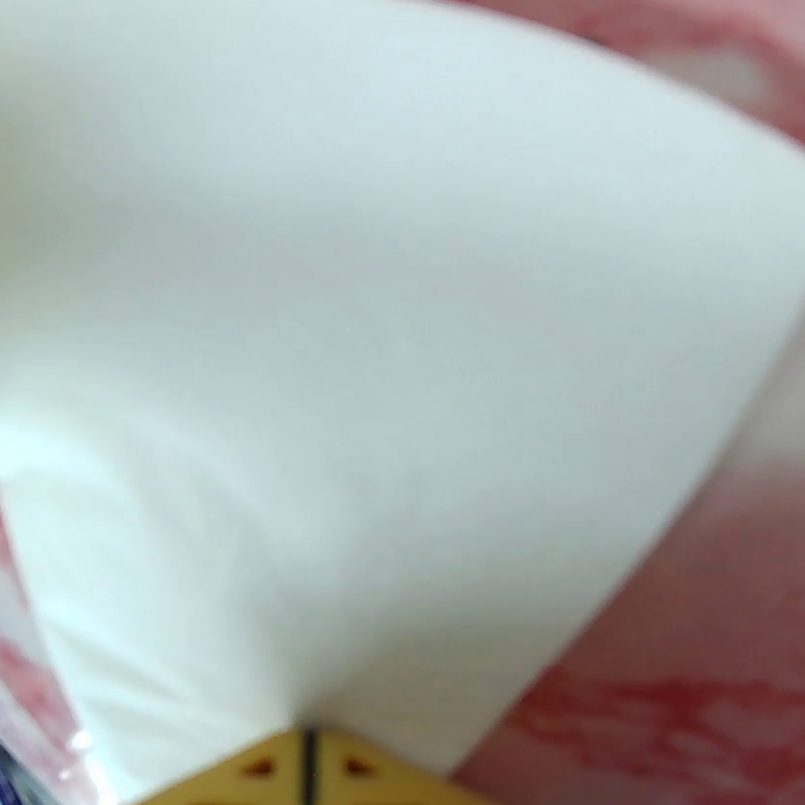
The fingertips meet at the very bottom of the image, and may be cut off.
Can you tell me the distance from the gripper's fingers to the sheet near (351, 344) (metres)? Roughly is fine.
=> Approx. 0.06 m
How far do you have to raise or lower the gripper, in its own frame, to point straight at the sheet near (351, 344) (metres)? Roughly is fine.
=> Up by 0.06 m
